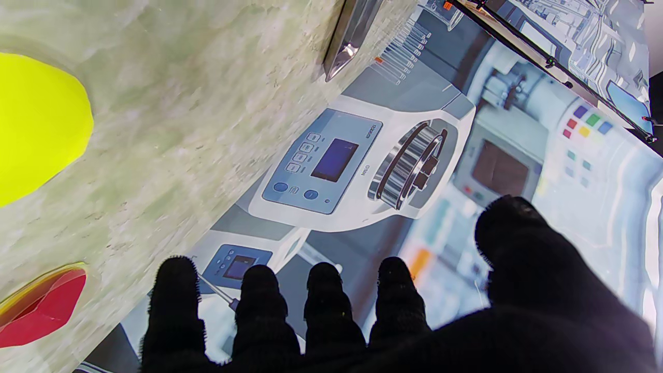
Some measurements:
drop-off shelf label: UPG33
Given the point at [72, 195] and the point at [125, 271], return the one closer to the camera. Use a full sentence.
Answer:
Of the point at [72, 195] and the point at [125, 271], the shallower in depth is the point at [72, 195].
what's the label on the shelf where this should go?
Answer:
the shelf label is UPG33.
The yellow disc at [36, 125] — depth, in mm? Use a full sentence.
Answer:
Measured from the camera, the yellow disc at [36, 125] is 129 millimetres away.
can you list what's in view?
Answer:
there's a yellow round thing, a red object, a metal bar, a thin metal rod, black gripper fingers and a big printed picture of lab equipment on a pale green marbled surface.
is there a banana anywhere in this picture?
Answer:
no, there isn't one
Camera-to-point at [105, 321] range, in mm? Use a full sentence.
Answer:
Relative to the camera, the point at [105, 321] sits at a depth of 395 millimetres.
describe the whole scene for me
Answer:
a black fuzzy gripper hand reaches in from the bottom over a pale green marbled surface, with a yellow round thing and a red object on the left. behind the fingers is a glossy printed picture of lab machines with blue control panels. a metal bar sticks in near the top.
